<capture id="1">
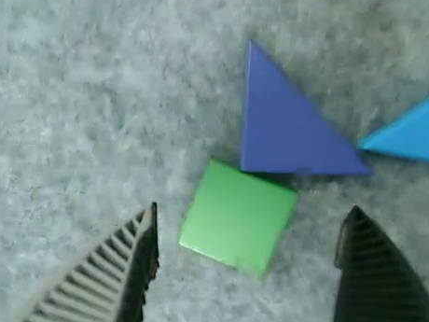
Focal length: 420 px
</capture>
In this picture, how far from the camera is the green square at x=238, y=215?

16 centimetres

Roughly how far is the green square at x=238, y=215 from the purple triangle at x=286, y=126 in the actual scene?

4 centimetres

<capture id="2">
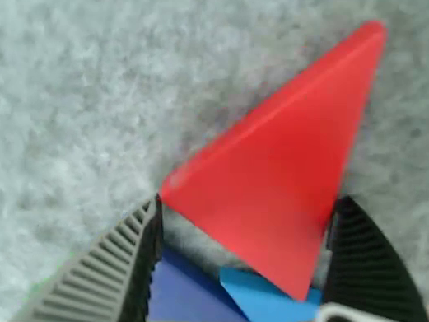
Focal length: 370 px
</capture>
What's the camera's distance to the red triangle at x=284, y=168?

10 centimetres

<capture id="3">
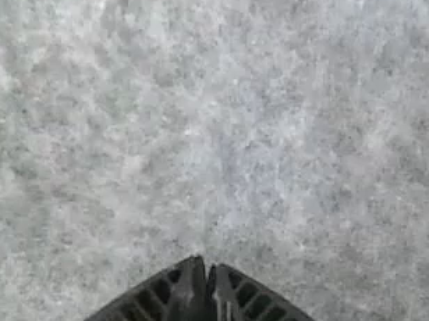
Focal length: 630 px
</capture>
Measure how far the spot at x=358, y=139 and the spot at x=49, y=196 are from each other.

7 centimetres

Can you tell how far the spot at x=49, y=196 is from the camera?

13 centimetres

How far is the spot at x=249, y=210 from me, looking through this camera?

14 centimetres

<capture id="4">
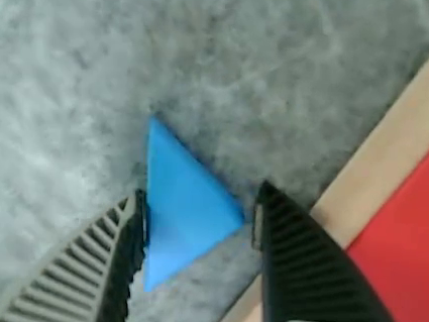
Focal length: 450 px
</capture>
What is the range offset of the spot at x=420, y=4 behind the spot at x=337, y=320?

2 centimetres

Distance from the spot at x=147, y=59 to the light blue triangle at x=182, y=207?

4 centimetres

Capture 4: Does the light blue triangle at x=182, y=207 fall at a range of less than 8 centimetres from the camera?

no

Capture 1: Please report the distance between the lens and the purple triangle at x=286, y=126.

15 centimetres

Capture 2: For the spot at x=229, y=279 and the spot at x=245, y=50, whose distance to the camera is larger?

the spot at x=229, y=279

